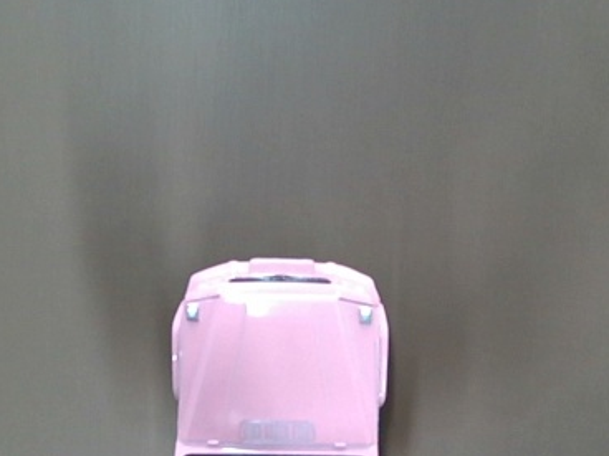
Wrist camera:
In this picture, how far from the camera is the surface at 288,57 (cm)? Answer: 17 centimetres
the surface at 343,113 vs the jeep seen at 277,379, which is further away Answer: the surface at 343,113
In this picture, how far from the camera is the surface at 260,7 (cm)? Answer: 17 centimetres
